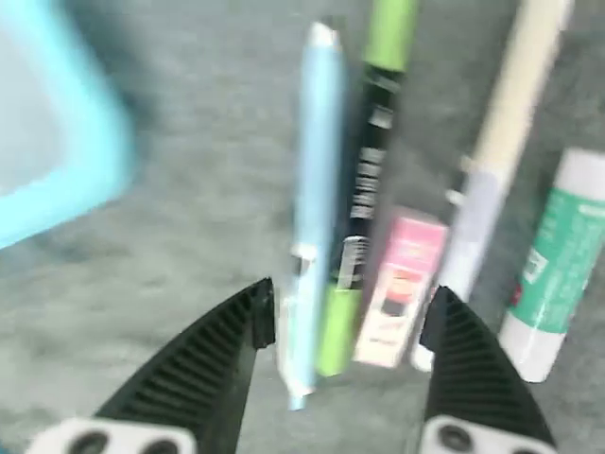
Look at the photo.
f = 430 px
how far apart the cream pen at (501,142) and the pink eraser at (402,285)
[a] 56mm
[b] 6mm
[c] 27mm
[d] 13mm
a
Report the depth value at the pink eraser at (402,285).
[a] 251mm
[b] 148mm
b
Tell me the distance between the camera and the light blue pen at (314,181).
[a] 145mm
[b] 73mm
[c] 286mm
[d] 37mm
a
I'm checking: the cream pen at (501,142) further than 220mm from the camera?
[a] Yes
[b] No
b
